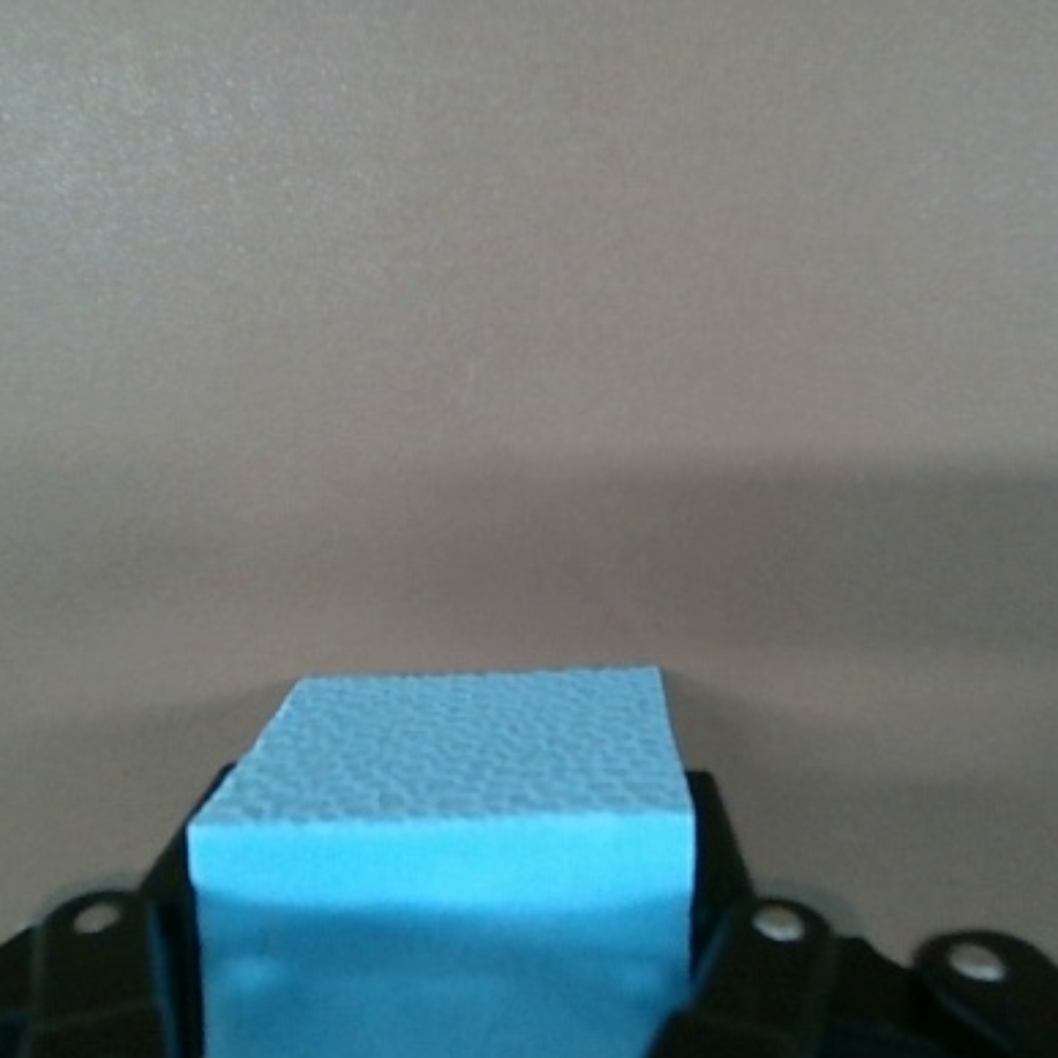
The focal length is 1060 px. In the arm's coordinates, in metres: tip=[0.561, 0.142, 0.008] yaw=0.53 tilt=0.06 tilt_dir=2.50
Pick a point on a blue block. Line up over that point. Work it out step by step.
Blue block: pixel (443, 871)
Where the gripper would land: (474, 821)
Offset right in the image ~ 0.000 m
Offset up in the image ~ 0.013 m, ignoring height (the point only appears below the landing spot because of the viewpoint)
Image right, in the arm's axes = (cos(yaw), sin(yaw)) = (cos(0.53), sin(0.53)) = (0.863, 0.506)
Image up, in the arm's axes = (-sin(yaw), cos(yaw)) = (-0.506, 0.863)
Move = offset right * image right + offset up * image up = 0.000 * (0.863, 0.506) + 0.013 * (-0.506, 0.863) = (-0.007, 0.011) m
New position = tip + move = (0.561, 0.142) + (-0.007, 0.011) = (0.554, 0.153) m
Distance to move = sqrt((-0.007)**2 + 0.011**2) = 0.013 m
Lined up to begin with (within 0.02 m)? 0.013 < 0.02, so yes
